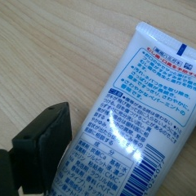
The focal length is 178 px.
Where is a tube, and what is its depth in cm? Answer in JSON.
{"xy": [154, 89], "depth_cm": 10.1}
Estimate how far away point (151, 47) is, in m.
0.104
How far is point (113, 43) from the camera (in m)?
0.118
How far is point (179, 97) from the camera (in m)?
0.100
